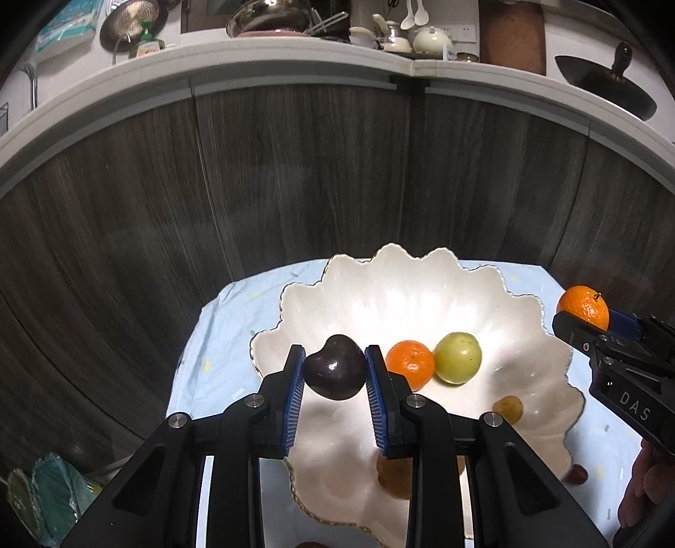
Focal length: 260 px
Comparing the point at (197, 260) with the point at (431, 261), the nearer to the camera is the point at (431, 261).
Comparing the point at (398, 432) with the point at (365, 370), the nearer to the camera is the point at (398, 432).
Comparing the point at (502, 109) with the point at (292, 304), the nearer to the camera is the point at (292, 304).
The point at (480, 392) appears at a camera distance of 20.7 centimetres.
The 3D distance between the point at (197, 260) and the point at (480, 392) comes to 40.7 centimetres.
The estimated distance from the point at (398, 432) to the point at (502, 109) is 51.4 centimetres.
